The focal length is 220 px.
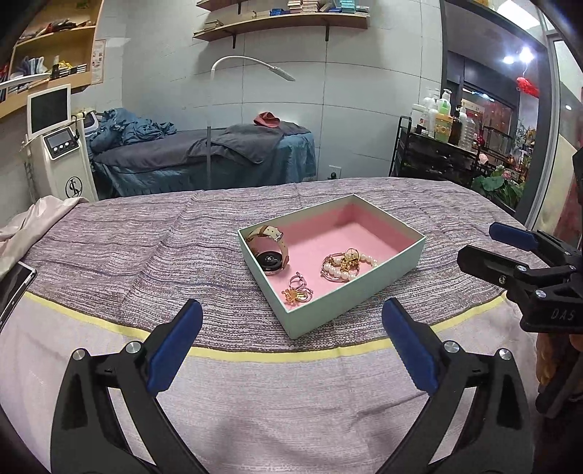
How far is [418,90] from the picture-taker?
0.980 m

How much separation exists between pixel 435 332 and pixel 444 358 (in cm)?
17.6

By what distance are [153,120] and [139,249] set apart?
2.141m

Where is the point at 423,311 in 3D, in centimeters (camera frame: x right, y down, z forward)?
(15.3, 8.8, 21.4)

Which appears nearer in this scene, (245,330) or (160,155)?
(245,330)

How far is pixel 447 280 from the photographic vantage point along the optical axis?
0.811 feet

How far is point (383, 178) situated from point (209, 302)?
507 mm

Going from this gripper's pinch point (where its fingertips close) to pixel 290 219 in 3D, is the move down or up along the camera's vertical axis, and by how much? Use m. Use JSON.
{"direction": "up", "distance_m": 0.057}

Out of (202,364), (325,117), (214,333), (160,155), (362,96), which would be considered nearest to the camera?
(202,364)

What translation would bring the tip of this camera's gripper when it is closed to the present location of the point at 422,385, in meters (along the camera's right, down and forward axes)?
(0.049, 0.020, -0.072)

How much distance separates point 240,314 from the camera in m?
0.232

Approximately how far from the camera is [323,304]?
0.197 m

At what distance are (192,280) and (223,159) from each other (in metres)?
0.701

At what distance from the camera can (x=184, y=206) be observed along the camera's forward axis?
0.422 metres

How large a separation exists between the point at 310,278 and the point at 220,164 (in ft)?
2.422

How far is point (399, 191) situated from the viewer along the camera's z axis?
47.4 cm

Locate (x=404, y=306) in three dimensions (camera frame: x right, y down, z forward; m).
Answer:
(0.130, 0.081, 0.224)

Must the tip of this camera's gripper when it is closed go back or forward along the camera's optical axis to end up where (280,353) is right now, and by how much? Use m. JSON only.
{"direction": "forward", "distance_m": 0.062}

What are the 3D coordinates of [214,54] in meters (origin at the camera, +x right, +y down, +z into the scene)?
(-0.589, -1.401, 1.236)

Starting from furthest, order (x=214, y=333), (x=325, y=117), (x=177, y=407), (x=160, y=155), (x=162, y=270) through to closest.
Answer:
(x=325, y=117) > (x=160, y=155) > (x=162, y=270) > (x=214, y=333) > (x=177, y=407)

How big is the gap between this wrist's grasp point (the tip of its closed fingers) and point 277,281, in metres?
0.146

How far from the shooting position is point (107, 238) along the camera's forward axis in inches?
12.64

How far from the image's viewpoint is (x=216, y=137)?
875 millimetres

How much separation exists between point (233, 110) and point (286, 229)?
1.521 metres

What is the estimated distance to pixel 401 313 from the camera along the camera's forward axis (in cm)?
9.1

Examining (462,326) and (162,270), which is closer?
(462,326)

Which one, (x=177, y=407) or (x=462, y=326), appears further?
(x=462, y=326)
